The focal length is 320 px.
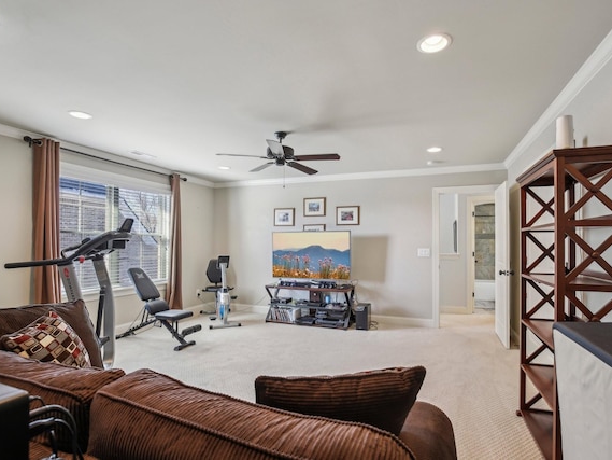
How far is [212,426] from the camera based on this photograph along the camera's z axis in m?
0.71

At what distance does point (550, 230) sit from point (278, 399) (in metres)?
2.08

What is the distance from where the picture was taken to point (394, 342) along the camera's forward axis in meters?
4.02

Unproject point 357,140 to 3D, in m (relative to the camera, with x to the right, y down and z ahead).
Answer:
(0.57, -0.98, 3.50)

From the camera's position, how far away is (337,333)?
4.46 m

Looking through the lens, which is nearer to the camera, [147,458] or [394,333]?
[147,458]

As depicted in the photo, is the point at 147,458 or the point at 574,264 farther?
the point at 574,264

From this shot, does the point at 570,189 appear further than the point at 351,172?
No

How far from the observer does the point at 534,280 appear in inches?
81.5

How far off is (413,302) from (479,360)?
1.54 meters

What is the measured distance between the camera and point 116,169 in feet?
14.6

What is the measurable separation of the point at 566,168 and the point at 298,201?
428cm

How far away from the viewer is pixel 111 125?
3.19 metres

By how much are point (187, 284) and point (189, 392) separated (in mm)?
5054

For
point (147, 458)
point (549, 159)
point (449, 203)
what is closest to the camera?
point (147, 458)

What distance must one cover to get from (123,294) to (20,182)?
1.80m

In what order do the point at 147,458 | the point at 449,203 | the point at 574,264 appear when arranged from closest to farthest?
the point at 147,458
the point at 574,264
the point at 449,203

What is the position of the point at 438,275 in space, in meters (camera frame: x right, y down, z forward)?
(1.98, 0.67, 4.71)

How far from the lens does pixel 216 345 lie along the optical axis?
3.94 meters

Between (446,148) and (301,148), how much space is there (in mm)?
1715

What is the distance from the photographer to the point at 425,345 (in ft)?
12.7

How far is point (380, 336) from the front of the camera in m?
4.27

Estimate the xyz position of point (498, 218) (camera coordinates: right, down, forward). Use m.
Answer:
(2.50, -0.15, 4.05)
